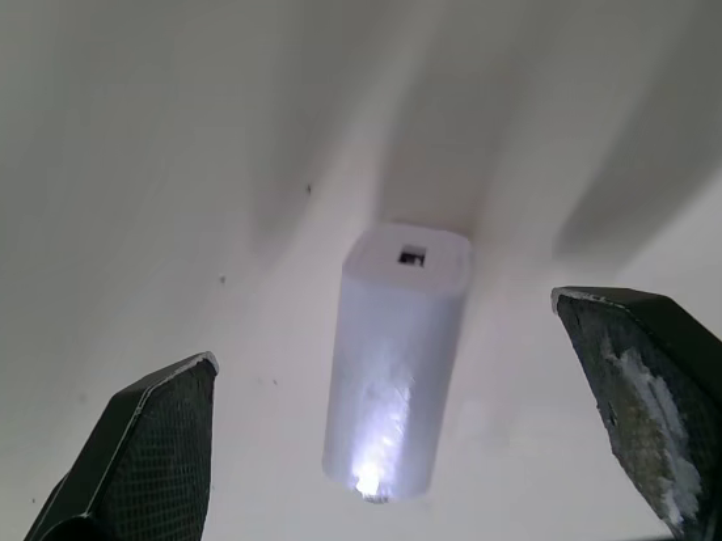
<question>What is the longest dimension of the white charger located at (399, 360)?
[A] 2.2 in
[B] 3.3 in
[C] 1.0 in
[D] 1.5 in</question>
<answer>[A]</answer>
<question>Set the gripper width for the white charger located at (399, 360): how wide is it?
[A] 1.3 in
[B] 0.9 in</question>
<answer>[B]</answer>
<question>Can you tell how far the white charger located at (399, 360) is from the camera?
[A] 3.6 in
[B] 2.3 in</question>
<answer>[A]</answer>
